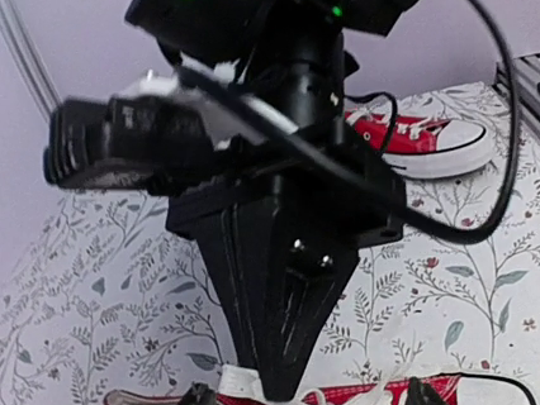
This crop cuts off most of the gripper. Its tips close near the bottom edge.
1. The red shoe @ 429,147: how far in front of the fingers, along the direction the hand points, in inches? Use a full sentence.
The forward distance from the fingertips along the gripper's axis to the red shoe @ 429,147 is 12.8 inches.
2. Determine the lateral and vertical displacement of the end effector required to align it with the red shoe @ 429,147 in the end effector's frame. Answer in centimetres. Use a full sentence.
To line the gripper up with the red shoe @ 429,147 in its own frame, it should move 11.4 centimetres right and 5.6 centimetres down.
